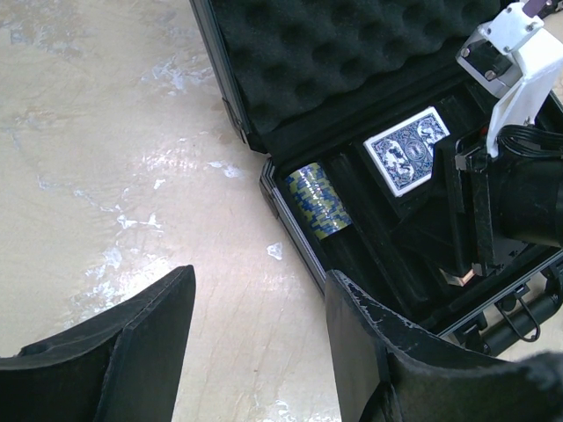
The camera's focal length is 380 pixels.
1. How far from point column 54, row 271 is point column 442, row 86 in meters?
0.425 m
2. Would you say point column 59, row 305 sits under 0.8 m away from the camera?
yes
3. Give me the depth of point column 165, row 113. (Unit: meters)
0.392 m
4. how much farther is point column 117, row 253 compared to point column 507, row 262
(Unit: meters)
0.102 m
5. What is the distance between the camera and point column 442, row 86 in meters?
0.395 m
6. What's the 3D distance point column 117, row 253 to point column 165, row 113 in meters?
0.150 m
